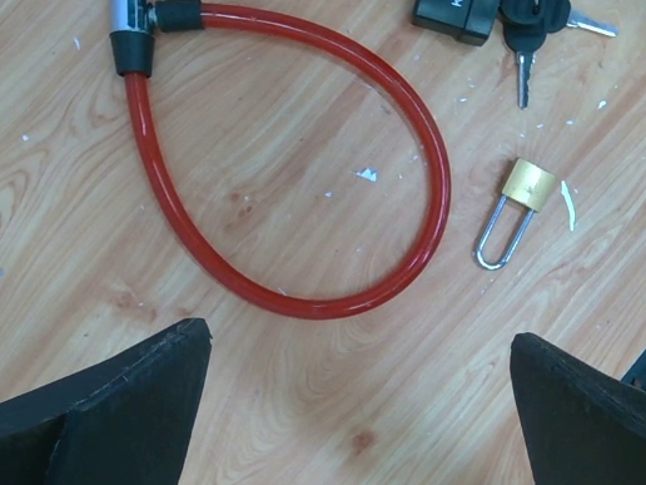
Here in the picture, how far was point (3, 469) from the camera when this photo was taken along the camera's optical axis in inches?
2.62

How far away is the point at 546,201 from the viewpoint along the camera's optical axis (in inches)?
13.61

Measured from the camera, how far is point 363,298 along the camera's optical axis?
0.340 meters

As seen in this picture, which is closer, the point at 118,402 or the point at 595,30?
the point at 118,402

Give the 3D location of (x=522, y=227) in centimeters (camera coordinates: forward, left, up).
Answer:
(34.9, -13.2, 1.0)

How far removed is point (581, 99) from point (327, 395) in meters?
0.259

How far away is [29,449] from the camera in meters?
0.072

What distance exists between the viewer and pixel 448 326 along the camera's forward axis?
35.1cm

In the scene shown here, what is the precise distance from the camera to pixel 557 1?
34.6 centimetres

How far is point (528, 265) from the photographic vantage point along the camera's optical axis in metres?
0.353

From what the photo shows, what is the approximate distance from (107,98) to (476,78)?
0.757ft

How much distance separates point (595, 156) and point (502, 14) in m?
0.112

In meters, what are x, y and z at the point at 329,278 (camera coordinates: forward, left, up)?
(0.347, -0.005, -0.024)

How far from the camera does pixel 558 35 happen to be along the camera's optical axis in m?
0.353

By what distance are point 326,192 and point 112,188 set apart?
0.428 ft

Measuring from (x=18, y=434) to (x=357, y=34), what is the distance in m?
0.322

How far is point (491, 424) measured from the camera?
353 mm

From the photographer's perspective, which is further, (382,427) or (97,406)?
(382,427)

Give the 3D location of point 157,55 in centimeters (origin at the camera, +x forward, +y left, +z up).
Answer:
(34.0, 10.0, 11.3)

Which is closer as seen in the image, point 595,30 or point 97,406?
point 97,406

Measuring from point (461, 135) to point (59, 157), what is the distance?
249mm
